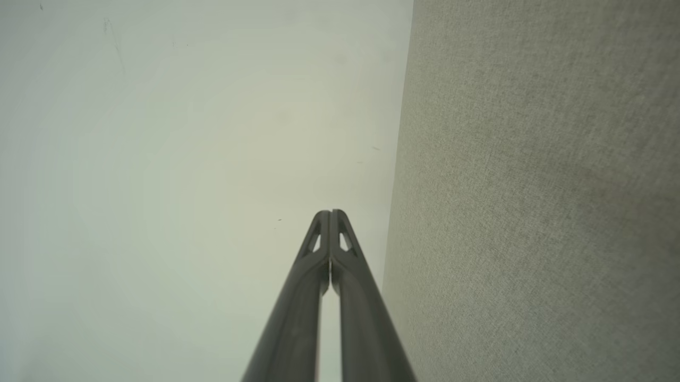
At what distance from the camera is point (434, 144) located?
28.7 centimetres

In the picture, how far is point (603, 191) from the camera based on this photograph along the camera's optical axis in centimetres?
11.9

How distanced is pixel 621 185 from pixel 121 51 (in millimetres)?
617

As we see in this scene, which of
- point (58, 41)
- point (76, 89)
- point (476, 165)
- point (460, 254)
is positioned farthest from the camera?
point (76, 89)

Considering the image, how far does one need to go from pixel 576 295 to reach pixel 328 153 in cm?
43.7

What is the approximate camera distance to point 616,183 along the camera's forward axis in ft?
0.37

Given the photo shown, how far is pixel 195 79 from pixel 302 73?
187 mm

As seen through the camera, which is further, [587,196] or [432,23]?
[432,23]

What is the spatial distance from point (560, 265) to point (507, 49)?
5.59 inches

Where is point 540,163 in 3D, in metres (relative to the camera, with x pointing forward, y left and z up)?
(0.152, -0.118, 0.029)

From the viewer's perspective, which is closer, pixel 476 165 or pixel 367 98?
pixel 476 165

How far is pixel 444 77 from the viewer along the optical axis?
0.26m

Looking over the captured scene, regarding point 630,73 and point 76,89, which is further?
point 76,89

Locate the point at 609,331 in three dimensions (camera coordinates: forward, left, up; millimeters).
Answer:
(120, -129, -58)

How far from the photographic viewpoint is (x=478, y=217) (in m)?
0.21

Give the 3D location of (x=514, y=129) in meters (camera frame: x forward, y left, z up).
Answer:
(0.169, -0.114, 0.054)

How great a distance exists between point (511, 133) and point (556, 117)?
0.03m

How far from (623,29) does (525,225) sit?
0.11 meters

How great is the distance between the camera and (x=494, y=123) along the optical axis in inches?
7.40

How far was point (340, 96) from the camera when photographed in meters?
0.47

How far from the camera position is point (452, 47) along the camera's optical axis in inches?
9.44

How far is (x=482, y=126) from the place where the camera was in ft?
0.66

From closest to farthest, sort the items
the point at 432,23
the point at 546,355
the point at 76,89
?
the point at 546,355 < the point at 432,23 < the point at 76,89
